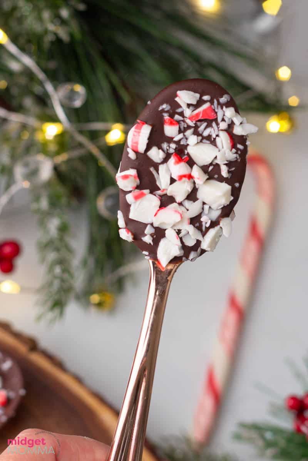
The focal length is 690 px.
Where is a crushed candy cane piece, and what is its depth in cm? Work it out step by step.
Pixel: (215, 193)
Edge pixels: (197, 189), (232, 198)
Span in pixels = sqrt((232 - 197)^2 + (198 - 189)^2) = 36 px
Real span: about 1.0 cm
Depth = focal length * real span / span in pixels = 690 * 1.0 / 36 = 19.2 cm
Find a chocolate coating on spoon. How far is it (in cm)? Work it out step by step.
Pixel: (190, 157)
Edge pixels: (162, 265), (206, 80)
Span in pixels = sqrt((206 - 162)^2 + (265 - 80)^2) = 190 px
Real span: about 5.5 cm
Depth = focal length * real span / span in pixels = 690 * 5.5 / 190 = 20.0 cm
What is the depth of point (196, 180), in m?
0.198
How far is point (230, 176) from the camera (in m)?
0.201
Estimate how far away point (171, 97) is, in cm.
20.2
